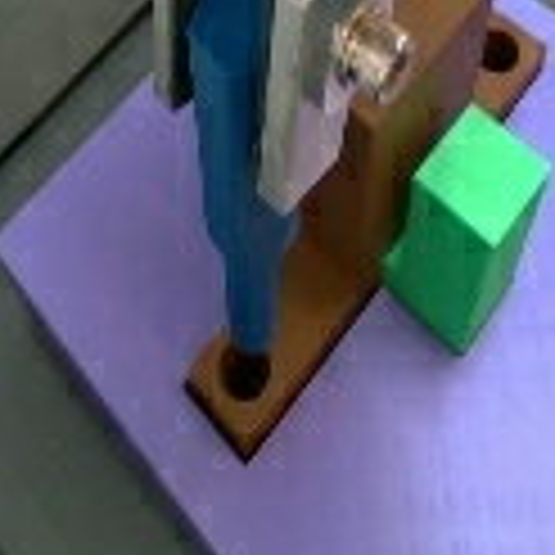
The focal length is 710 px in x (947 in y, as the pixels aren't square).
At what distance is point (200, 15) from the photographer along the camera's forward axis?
0.137 metres

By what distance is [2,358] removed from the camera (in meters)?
0.327

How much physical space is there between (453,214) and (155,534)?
0.158 m

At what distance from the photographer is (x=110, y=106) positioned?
0.386m

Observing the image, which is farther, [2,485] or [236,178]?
[2,485]

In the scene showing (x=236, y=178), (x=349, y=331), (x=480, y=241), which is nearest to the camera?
(x=236, y=178)

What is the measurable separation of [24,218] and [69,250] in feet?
0.083

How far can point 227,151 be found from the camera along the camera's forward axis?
147mm

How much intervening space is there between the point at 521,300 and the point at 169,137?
0.150 metres

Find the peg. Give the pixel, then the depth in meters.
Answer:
[227,182], 0.155 meters

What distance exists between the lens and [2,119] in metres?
0.368

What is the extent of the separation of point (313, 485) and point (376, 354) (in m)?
0.044

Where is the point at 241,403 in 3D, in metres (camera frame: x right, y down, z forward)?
(-0.013, 0.033, 0.246)

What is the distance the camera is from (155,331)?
10.61 inches

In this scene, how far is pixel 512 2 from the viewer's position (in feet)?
1.070

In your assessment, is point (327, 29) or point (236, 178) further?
point (236, 178)

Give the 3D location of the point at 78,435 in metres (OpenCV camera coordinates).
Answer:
(-0.089, 0.053, 0.311)

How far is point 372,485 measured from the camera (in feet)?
0.800

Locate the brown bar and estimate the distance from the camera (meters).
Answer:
[358,241], 0.243 meters
